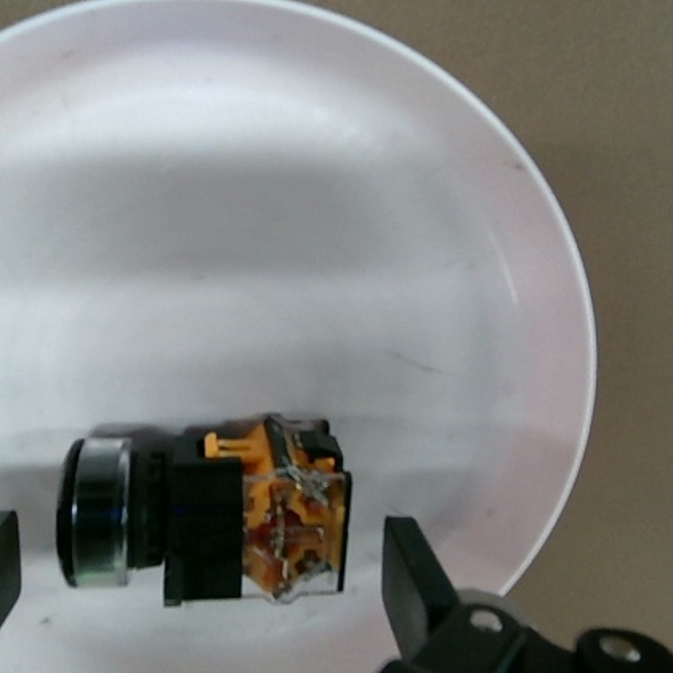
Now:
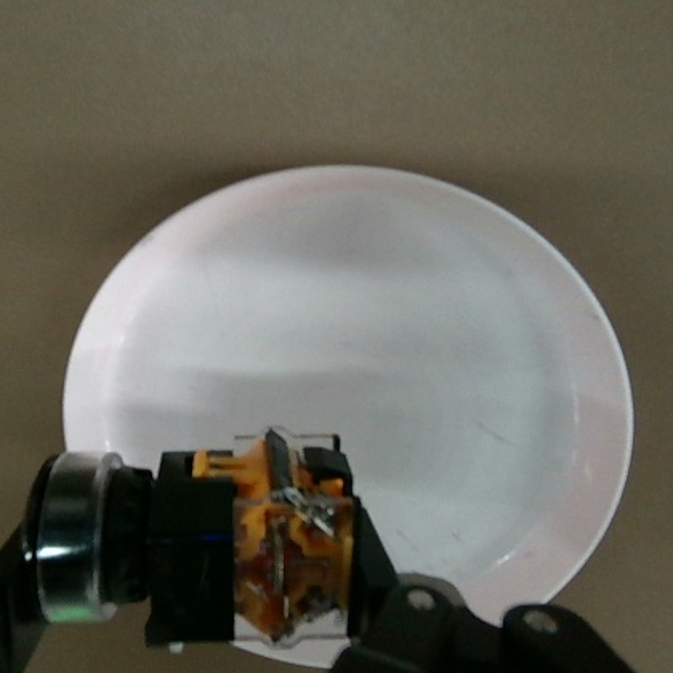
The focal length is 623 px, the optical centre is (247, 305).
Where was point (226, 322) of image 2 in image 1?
[17, 272]
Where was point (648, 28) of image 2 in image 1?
out of view
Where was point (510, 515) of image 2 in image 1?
[457, 470]
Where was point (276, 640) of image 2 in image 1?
moved
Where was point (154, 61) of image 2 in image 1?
out of view
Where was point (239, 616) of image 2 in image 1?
moved
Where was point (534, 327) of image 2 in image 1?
[443, 204]
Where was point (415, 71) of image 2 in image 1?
out of view
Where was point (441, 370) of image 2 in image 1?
[330, 289]
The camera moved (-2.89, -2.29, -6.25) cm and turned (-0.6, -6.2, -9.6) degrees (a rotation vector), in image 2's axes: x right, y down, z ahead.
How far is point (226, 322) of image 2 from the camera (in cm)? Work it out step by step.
In image 1: (17, 272)
Lens distortion: small
Without the rotation = (17, 272) rotated by (0.6, 6.2, 9.6) degrees = (99, 235)
Disparity in x = 99 − 226 = -127 px
Pixels from centre = 99 − 247 = -148 px
Depth = (focal length × move right − pixels from centre × move ahead) ÷ disparity = (623 × (-2.89) − (-148) × (-6.25)) ÷ (-127) = (-1800.47 − 925) ÷ (-127) = -2725.47 ÷ (-127) = 21.5 cm
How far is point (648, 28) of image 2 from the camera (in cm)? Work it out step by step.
In image 1: out of view, so can't triangulate
Estimated depth ≈ 17.4 cm
